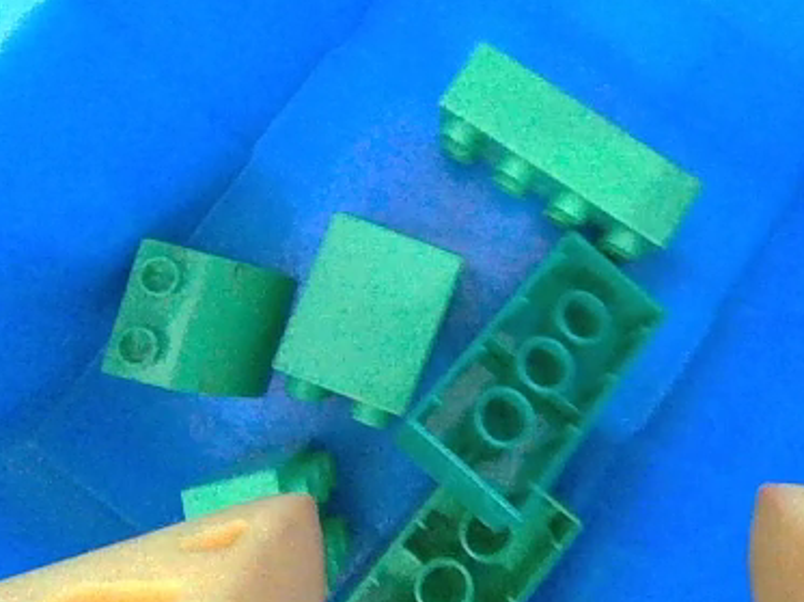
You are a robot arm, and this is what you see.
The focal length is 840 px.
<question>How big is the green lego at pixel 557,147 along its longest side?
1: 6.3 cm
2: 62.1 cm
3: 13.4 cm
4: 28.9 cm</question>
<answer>1</answer>
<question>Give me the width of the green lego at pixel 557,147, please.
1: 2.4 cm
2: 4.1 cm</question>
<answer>1</answer>
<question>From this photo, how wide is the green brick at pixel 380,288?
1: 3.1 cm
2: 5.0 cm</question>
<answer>1</answer>
